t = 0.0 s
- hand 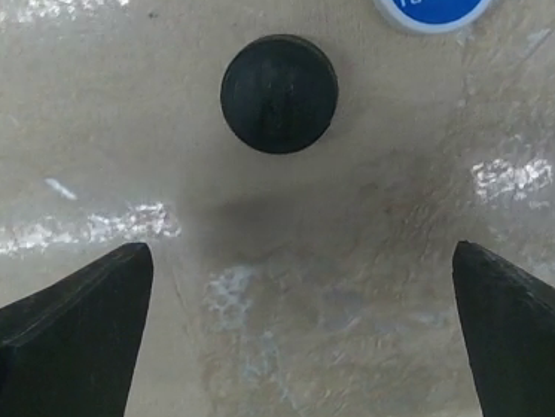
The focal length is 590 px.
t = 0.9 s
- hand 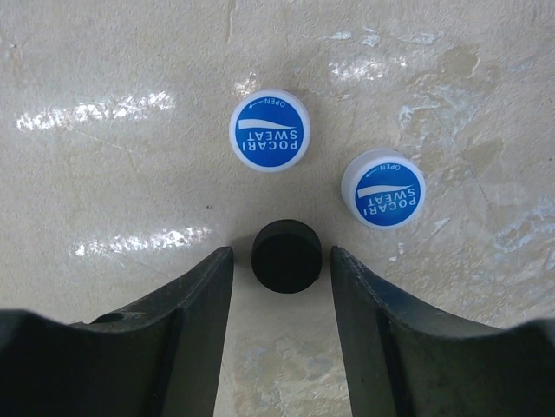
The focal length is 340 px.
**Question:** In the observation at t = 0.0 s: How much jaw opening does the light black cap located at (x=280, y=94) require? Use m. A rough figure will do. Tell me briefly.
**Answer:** The light black cap located at (x=280, y=94) is approximately 0.03 meters in width.

